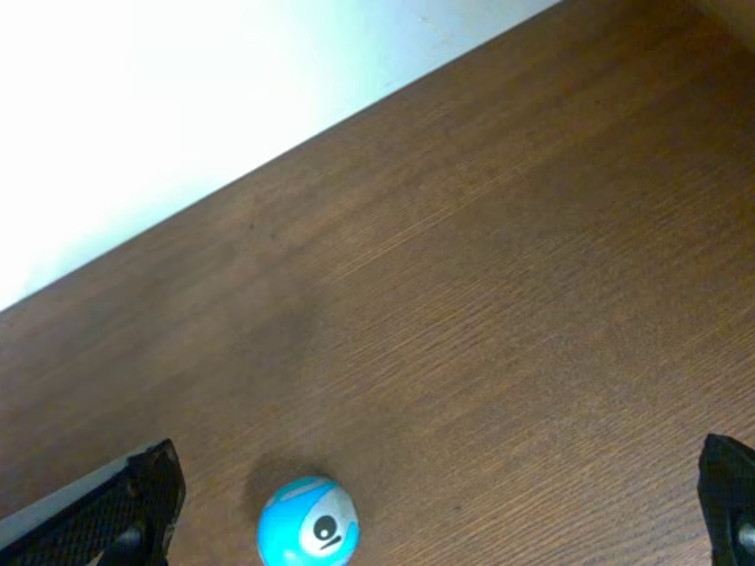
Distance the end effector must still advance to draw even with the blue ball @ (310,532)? That'd be 0.125m.
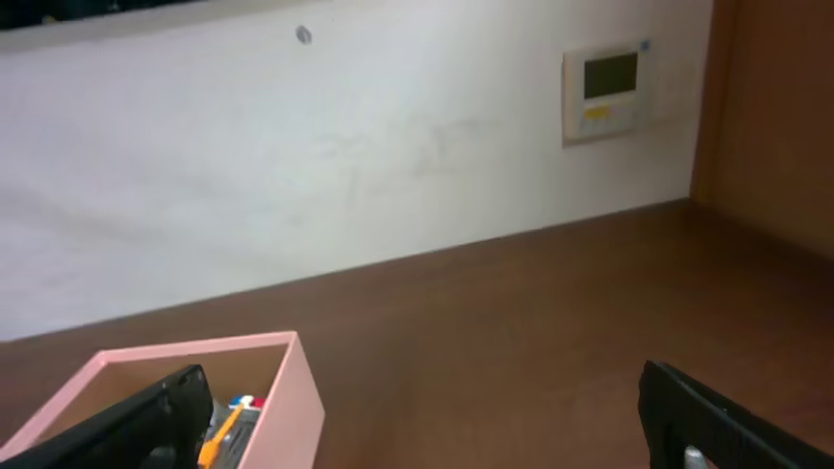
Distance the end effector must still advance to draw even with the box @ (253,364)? That'd be 0.213m.
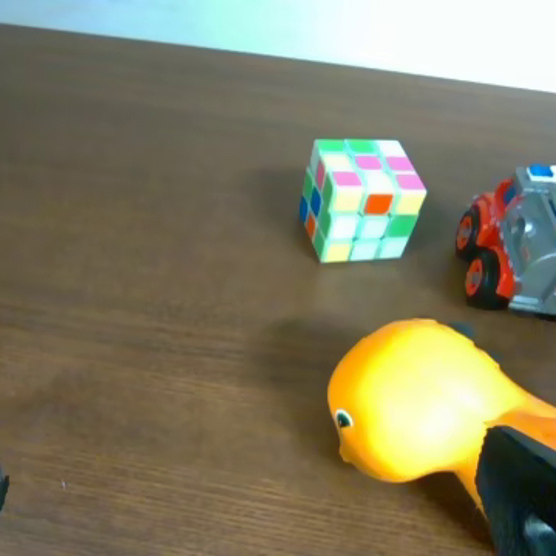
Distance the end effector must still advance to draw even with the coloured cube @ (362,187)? That'd be 0.210m.
